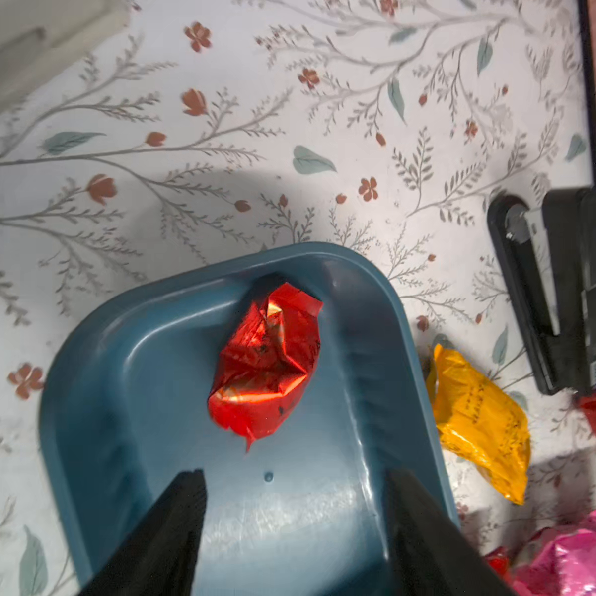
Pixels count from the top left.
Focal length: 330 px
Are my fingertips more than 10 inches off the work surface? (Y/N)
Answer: N
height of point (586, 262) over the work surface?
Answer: 2.2 inches
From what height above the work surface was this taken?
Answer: 8.3 inches
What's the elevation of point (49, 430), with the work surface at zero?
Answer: 2.6 inches
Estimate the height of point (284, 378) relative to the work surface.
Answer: 1.5 inches
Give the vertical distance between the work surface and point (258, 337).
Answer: 0.9 inches
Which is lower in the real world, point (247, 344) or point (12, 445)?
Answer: point (12, 445)
